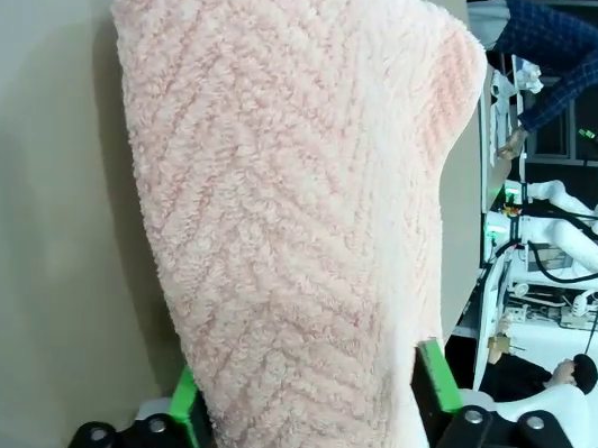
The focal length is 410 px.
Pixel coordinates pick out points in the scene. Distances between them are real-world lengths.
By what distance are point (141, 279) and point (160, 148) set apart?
5.5 cm

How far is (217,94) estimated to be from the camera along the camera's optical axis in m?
0.090

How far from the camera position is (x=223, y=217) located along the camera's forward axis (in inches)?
3.80

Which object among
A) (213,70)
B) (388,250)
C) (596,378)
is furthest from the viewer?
(596,378)

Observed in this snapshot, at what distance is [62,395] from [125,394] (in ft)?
0.081

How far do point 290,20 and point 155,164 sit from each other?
1.86 inches

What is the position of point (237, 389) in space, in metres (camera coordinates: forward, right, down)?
(0.105, -0.017, 0.045)

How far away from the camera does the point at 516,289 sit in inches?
93.69

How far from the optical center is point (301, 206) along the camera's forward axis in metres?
0.098

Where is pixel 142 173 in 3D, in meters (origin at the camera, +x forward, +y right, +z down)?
(0.095, -0.039, -0.013)

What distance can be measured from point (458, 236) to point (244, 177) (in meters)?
0.494

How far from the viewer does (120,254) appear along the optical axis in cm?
12.3

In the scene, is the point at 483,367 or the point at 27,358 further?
the point at 483,367

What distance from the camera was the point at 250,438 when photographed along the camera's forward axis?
4.26 inches

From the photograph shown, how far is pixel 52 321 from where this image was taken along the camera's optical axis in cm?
10.2

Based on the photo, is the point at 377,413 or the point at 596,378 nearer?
the point at 377,413

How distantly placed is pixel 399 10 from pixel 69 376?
16.3 centimetres

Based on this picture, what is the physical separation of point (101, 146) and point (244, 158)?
0.172ft

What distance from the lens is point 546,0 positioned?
3.225 metres

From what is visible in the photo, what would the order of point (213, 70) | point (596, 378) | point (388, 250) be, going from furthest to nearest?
point (596, 378), point (388, 250), point (213, 70)

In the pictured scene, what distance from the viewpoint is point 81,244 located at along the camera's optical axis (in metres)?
0.111

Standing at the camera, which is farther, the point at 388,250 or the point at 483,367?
the point at 483,367

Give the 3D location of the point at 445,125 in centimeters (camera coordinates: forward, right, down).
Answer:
(18.9, 7.2, -5.0)
